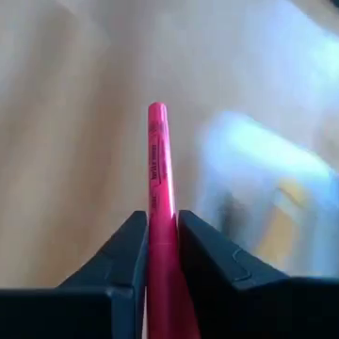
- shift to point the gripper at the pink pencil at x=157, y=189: 1 millimetre to the left / 13 millimetres up
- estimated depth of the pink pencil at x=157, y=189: 106 millimetres
